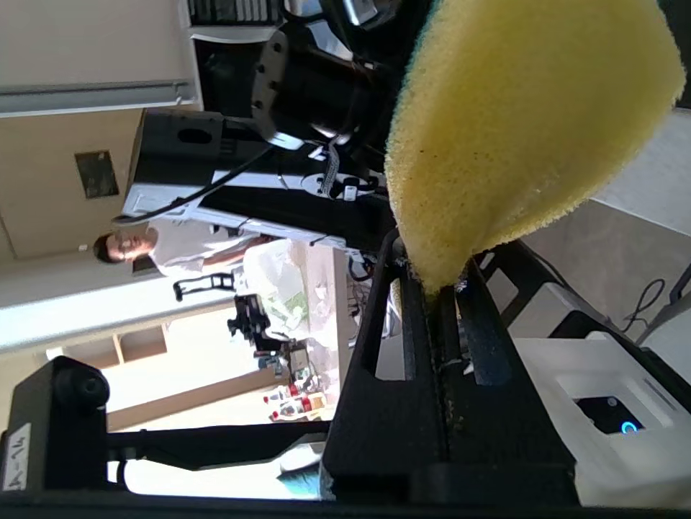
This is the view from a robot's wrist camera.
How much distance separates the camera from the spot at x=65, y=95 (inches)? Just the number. 61
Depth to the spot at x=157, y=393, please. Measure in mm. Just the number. 4038
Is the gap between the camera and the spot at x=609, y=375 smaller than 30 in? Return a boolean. True
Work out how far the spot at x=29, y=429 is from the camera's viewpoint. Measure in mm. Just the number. 183
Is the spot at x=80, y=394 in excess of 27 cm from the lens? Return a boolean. False
